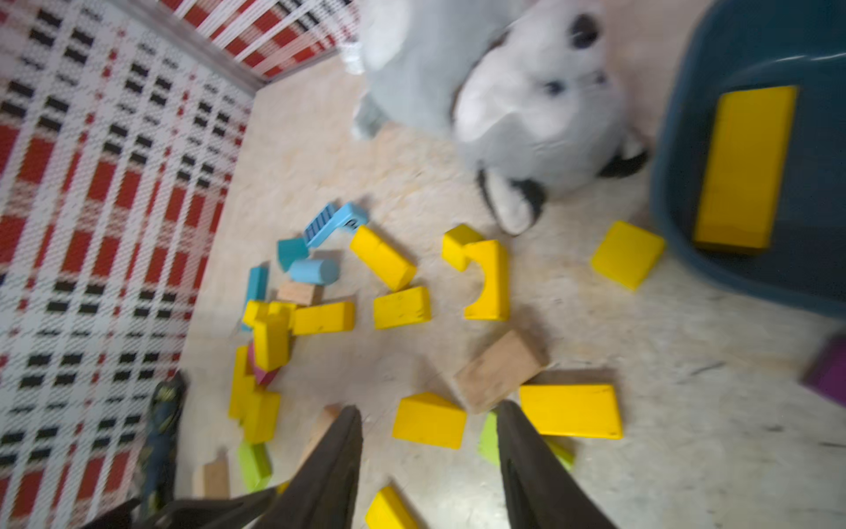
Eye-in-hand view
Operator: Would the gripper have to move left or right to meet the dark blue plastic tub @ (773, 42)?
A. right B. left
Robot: A. right
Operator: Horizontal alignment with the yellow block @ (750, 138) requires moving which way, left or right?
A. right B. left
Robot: A. right
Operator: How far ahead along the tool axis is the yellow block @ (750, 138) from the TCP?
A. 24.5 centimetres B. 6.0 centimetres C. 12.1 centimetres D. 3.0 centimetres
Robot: C. 12.1 centimetres
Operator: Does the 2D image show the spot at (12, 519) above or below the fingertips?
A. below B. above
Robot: A. below
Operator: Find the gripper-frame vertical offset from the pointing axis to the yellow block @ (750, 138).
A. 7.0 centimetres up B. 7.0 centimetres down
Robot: A. 7.0 centimetres up
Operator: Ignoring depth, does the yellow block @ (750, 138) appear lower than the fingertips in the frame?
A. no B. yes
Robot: A. no
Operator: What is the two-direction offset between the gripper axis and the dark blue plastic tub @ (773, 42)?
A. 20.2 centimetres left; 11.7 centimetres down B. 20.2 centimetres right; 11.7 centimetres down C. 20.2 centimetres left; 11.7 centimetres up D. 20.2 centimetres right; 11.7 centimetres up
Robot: D. 20.2 centimetres right; 11.7 centimetres up
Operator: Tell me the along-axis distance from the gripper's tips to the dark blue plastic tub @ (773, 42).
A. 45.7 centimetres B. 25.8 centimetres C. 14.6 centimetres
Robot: C. 14.6 centimetres
